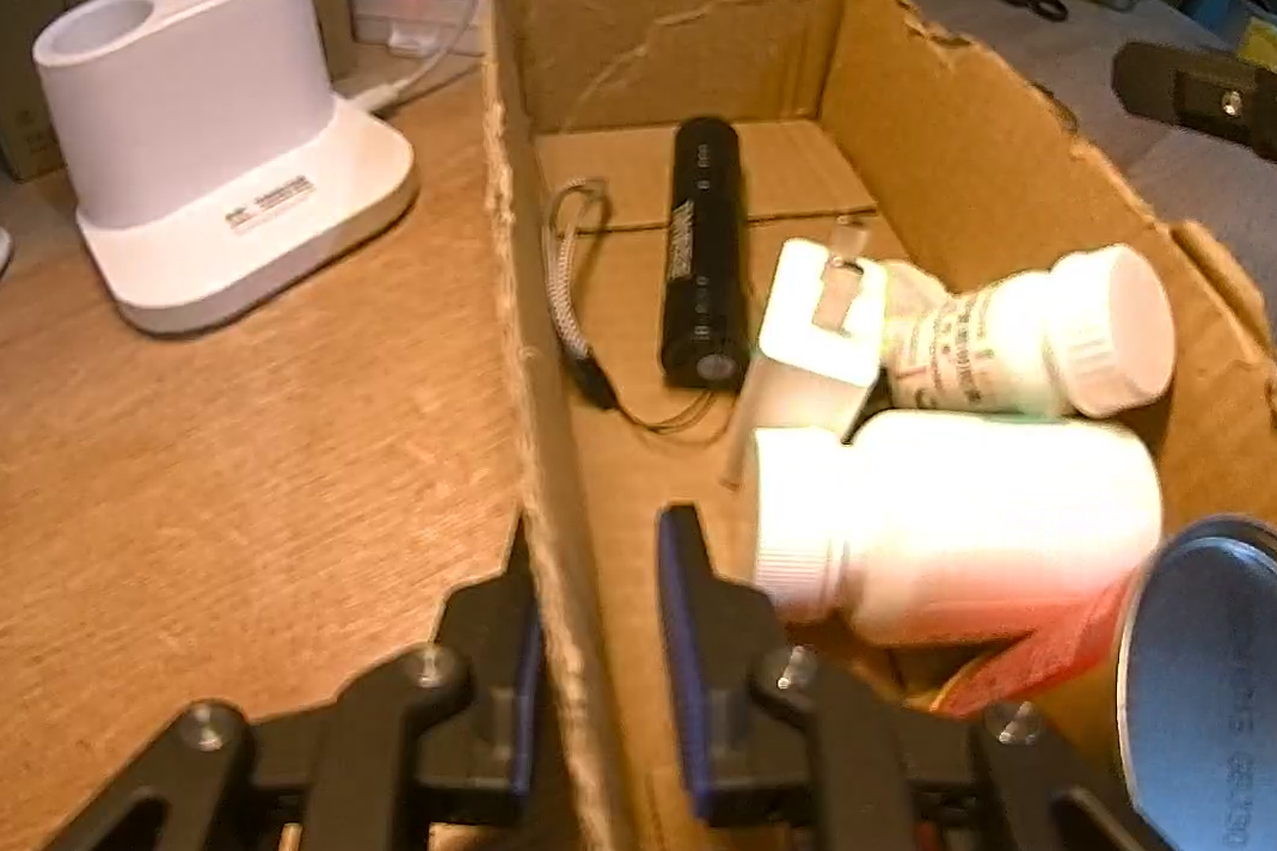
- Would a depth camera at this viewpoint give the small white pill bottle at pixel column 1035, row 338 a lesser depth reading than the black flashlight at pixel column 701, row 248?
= yes
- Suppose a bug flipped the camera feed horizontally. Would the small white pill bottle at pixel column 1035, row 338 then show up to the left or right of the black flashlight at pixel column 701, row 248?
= left
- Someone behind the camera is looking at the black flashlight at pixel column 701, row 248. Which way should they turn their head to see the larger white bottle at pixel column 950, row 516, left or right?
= right
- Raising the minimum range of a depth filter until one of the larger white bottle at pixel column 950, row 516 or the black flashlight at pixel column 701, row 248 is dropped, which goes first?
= the larger white bottle
